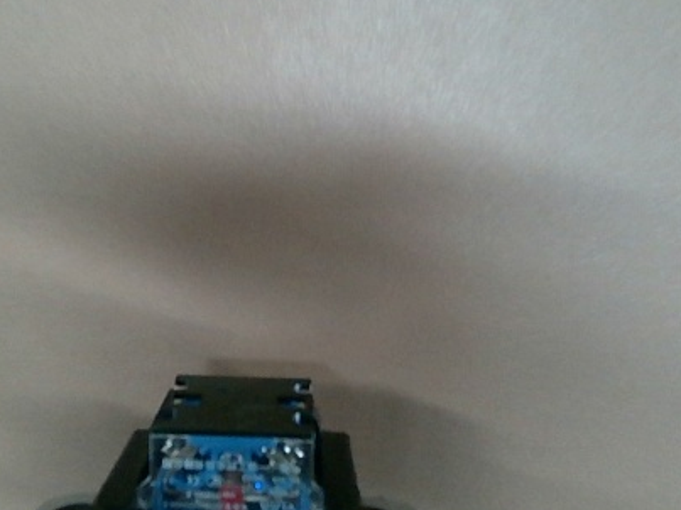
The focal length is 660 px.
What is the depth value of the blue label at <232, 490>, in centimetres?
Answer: ~13.4 centimetres
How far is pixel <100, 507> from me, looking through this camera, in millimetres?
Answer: ~120 millimetres
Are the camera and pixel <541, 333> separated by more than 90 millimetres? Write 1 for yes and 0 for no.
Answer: 1
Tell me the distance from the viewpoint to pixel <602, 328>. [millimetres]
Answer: ~168 millimetres
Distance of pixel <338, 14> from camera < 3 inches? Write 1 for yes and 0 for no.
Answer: 0
